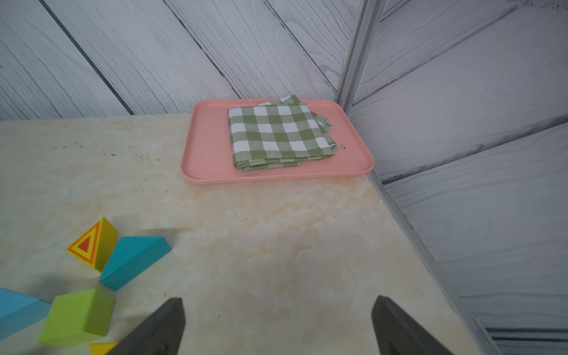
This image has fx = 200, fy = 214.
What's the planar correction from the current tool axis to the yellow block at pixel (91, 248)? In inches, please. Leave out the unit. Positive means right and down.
-7.1, 1.7
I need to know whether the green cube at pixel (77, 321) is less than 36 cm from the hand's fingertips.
yep
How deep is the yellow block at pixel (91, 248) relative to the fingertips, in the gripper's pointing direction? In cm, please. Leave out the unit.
8.0
